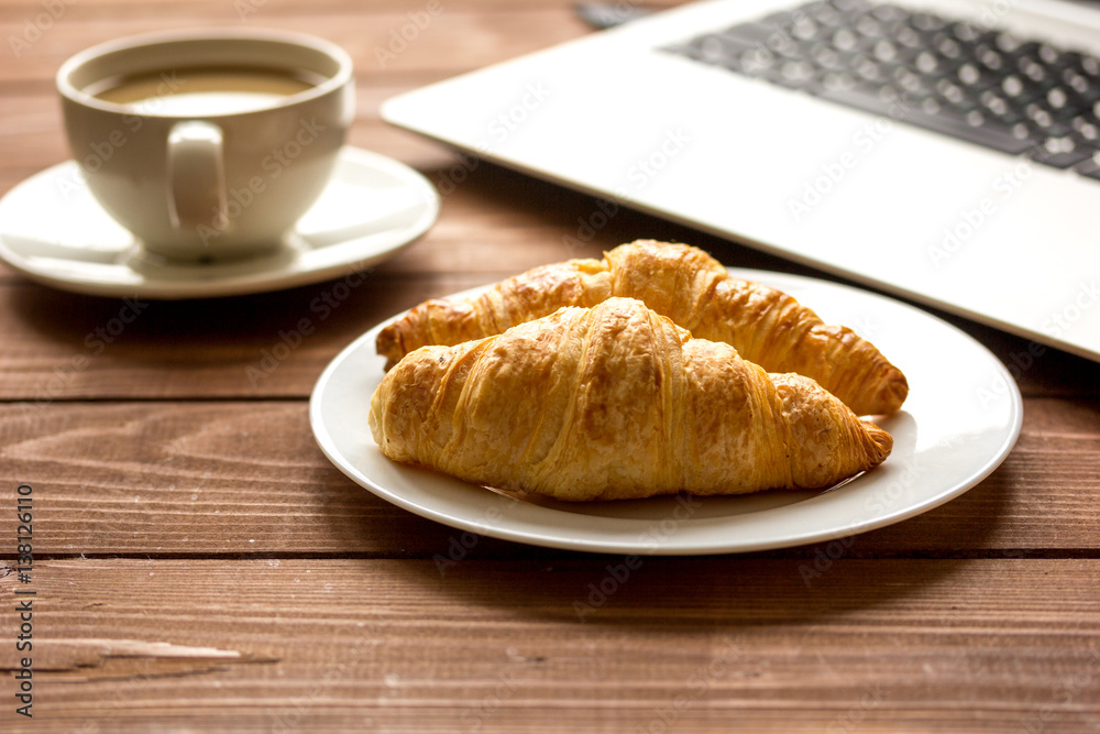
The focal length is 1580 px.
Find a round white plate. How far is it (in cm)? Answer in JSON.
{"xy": [898, 490], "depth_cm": 41.4}
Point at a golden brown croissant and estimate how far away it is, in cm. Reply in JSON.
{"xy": [681, 302], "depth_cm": 46.8}
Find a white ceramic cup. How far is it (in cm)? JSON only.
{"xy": [207, 134], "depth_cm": 53.4}
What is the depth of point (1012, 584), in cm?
41.0
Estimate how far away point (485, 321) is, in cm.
46.9
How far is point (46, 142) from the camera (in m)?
0.727
